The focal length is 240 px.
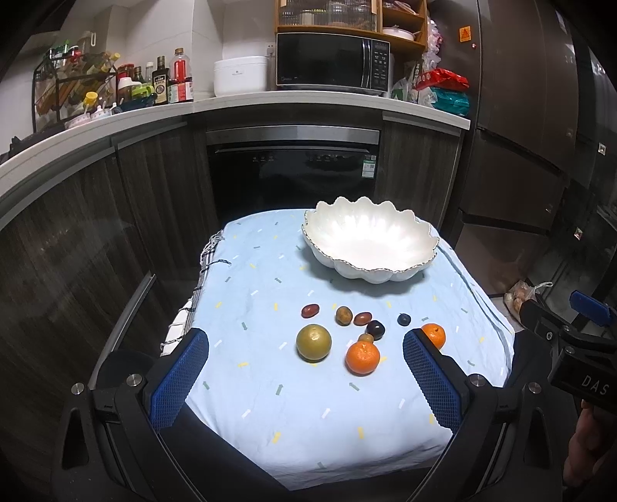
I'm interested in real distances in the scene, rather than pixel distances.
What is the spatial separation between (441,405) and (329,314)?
31.0cm

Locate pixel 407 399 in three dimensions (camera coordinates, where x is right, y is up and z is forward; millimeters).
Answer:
(132, -177, 250)

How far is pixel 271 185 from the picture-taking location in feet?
2.61

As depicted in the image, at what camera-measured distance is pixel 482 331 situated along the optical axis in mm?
319

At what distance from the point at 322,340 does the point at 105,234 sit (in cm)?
43.6

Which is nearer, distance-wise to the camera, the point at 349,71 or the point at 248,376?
the point at 248,376

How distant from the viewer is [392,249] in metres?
0.51

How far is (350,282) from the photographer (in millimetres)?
434

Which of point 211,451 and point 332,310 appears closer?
point 211,451

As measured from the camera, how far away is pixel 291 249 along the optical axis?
0.51 metres

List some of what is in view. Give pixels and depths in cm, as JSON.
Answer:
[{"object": "built-in oven", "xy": [293, 170], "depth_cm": 76.3}, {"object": "microwave", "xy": [334, 62], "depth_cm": 65.2}, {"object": "light blue cloth", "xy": [309, 417], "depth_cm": 23.9}, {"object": "rice cooker", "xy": [240, 76], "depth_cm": 71.0}, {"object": "white scalloped bowl", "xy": [369, 242], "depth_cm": 52.9}, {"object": "green-yellow round fruit", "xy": [313, 342], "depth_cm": 28.8}]

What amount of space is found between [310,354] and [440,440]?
0.698 ft

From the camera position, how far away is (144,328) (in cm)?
46.6

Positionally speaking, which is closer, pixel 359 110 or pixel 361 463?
pixel 361 463

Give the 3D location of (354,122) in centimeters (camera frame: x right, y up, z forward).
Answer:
(15.6, 45.0, 65.4)

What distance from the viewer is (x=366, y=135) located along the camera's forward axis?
67.8cm

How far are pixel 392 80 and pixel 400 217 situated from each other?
0.88 m

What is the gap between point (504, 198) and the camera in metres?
0.67
